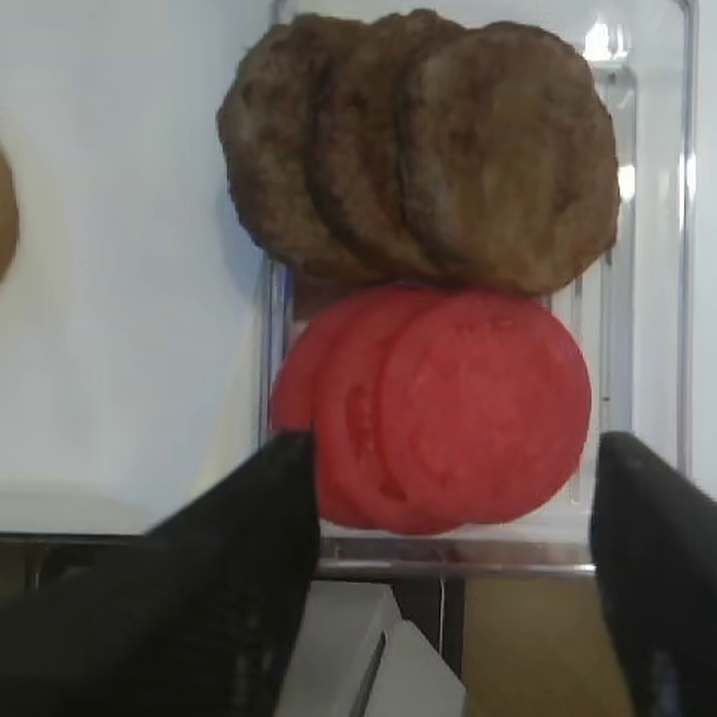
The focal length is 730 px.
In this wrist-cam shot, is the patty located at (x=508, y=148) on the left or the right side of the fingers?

Right

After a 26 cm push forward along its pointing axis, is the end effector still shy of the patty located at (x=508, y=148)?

No

